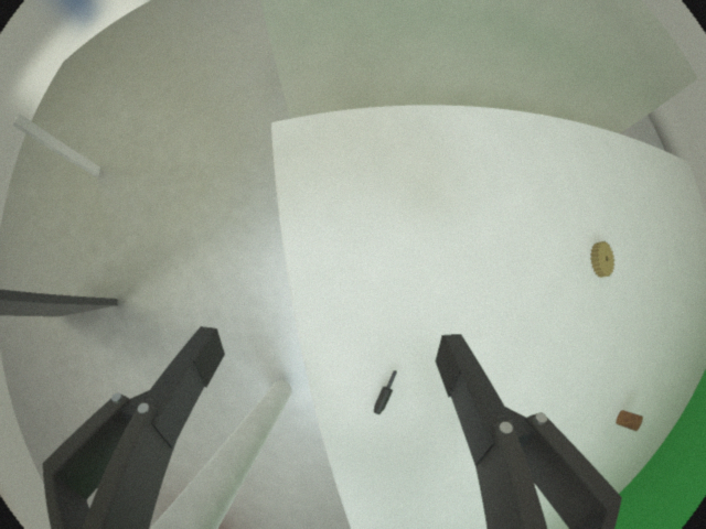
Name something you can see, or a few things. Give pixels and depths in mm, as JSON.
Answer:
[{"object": "plug", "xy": [384, 396], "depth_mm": 208}, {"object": "gear", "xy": [602, 259], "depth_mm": 232}]

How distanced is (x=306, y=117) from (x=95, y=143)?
2.252 m

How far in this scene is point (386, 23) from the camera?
0.351 meters

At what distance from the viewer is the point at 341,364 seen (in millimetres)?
220

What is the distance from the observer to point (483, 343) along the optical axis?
228mm

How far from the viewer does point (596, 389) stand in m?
0.223

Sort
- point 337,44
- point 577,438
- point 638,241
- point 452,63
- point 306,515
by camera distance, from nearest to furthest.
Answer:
point 577,438 → point 638,241 → point 337,44 → point 452,63 → point 306,515

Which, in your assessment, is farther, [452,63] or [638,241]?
[452,63]

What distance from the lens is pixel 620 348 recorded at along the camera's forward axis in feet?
0.763

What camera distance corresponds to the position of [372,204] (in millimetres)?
241

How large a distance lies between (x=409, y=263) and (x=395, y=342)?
0.072 meters

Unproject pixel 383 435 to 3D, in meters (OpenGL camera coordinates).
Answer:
(0.029, -0.163, -0.212)

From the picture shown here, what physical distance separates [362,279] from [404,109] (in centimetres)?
19.8

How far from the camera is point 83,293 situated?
39.92 inches

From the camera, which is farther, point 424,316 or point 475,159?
point 475,159

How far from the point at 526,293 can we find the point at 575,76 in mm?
799

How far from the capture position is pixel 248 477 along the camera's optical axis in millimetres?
942

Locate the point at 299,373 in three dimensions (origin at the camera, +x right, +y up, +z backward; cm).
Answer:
(-22.8, -46.3, -103.8)
